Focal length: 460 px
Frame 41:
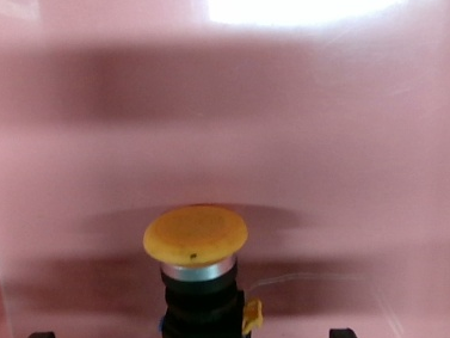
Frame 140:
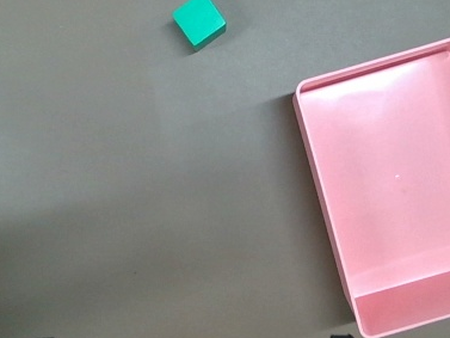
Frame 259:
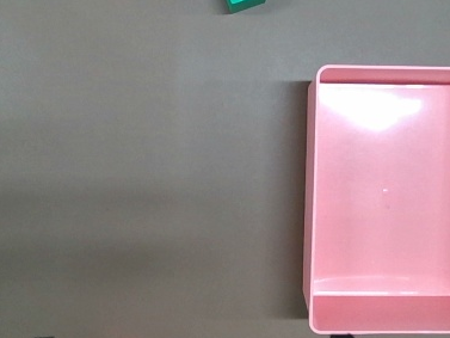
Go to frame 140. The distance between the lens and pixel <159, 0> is 61.0 centimeters.
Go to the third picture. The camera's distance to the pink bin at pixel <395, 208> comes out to 64.4 centimeters.
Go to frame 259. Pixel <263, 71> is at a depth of 62.8 centimeters.
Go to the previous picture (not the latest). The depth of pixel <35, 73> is 62.1 centimeters.
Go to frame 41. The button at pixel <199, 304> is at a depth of 17.2 centimeters.
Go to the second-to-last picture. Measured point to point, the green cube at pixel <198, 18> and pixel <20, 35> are 24.5 centimeters apart.
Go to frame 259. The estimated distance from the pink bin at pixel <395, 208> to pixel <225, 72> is 30.3 centimeters.
